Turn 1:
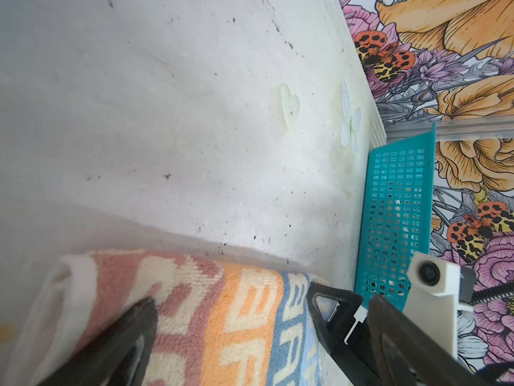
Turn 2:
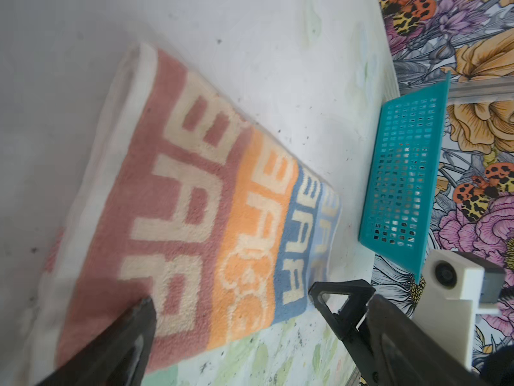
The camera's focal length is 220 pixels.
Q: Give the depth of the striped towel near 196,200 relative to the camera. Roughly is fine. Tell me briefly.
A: Maybe 11 centimetres.
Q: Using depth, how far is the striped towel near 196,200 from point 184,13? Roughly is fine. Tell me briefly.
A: Roughly 9 centimetres in a straight line.
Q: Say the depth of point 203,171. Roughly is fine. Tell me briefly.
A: Approximately 11 centimetres.
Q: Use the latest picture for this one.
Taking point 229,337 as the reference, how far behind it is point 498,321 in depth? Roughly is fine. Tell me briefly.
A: Point 498,321 sits 35 centimetres further back.
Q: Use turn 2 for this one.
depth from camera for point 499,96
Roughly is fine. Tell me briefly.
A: Point 499,96 sits about 52 centimetres away.
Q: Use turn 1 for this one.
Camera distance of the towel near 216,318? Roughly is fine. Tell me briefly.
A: The camera is 12 centimetres from the towel near 216,318.
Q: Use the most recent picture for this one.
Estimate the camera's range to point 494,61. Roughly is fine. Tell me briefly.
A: Approximately 46 centimetres.
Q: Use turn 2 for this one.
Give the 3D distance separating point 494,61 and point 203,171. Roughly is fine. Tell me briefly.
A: The distance is about 72 centimetres.
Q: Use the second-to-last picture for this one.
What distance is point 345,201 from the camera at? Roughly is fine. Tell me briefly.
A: The depth is 33 centimetres.
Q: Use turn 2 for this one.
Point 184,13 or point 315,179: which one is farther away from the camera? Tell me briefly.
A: Point 315,179 lies farther out.
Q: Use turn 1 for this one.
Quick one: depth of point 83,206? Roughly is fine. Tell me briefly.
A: It's roughly 8 centimetres from the lens.
